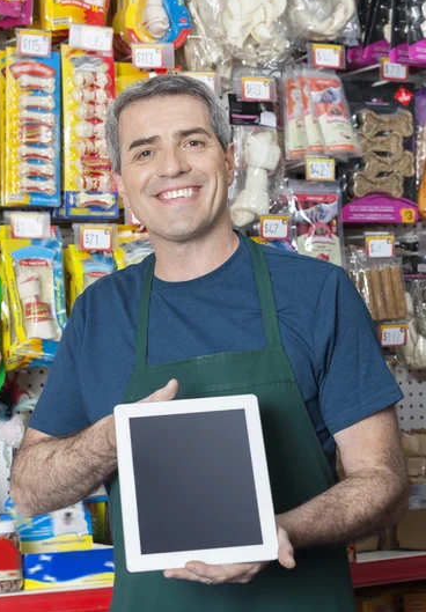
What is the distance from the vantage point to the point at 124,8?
3.10 metres

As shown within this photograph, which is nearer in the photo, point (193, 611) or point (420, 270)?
point (193, 611)

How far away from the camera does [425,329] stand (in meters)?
3.40

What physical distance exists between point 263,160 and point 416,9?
77cm

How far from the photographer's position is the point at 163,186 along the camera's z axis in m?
1.81

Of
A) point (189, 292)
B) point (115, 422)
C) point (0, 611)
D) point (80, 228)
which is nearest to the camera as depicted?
point (115, 422)

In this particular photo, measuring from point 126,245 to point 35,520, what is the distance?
2.77 feet

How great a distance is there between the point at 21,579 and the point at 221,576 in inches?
53.7

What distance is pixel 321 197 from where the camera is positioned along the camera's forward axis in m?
3.28

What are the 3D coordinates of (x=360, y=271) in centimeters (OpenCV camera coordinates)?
(49, -12, 332)

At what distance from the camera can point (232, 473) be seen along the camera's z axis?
1.47 meters

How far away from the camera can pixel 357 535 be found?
1587 millimetres

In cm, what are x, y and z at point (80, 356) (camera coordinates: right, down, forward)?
(-25, 10, 187)

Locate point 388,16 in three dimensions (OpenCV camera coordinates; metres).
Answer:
(0.60, -0.98, 3.40)

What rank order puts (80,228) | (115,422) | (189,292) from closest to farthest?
(115,422) → (189,292) → (80,228)

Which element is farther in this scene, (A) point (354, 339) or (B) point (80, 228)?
(B) point (80, 228)

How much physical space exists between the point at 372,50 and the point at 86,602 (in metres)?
2.02

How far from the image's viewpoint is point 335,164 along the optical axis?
3.34 metres

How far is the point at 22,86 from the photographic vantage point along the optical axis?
9.55 ft

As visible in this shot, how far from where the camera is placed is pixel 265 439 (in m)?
1.75

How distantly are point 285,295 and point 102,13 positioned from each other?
1.61m

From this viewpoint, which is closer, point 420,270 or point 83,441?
point 83,441

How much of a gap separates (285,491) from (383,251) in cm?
175
